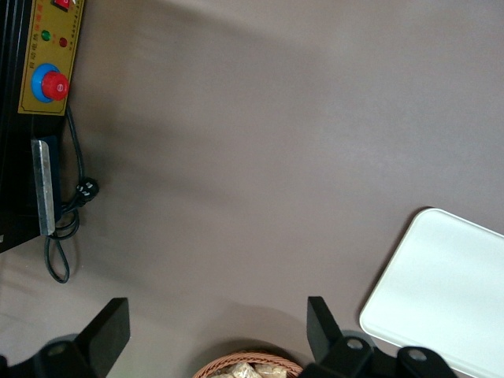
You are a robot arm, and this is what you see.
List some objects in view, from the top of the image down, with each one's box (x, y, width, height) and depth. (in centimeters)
1. black machine: [0, 0, 99, 283], 39.4 cm
2. white rectangular tray: [360, 209, 144, 169], 52.6 cm
3. black machine: [0, 297, 457, 81], 10.5 cm
4. brown wicker basket: [193, 351, 109, 27], 53.6 cm

